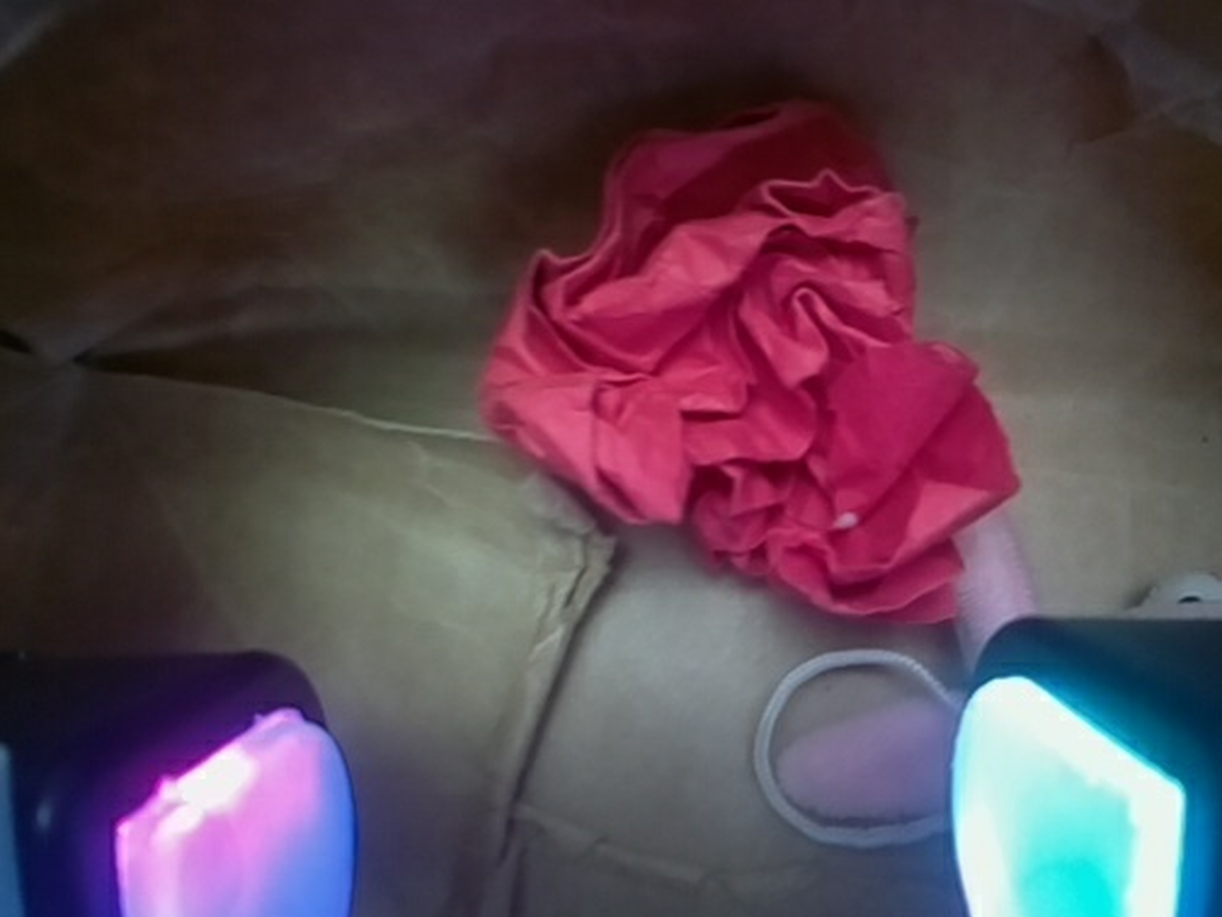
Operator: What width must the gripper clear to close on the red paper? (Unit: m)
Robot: Probably around 0.051m.
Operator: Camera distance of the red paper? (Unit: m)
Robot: Looks like 0.098m.
